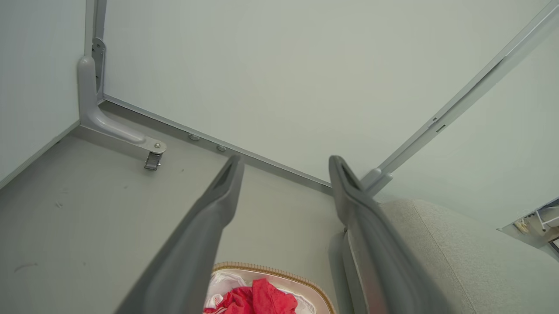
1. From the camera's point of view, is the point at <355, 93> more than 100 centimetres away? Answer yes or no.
no
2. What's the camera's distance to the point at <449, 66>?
60.9 centimetres
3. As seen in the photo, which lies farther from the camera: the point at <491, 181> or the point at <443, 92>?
the point at <491, 181>
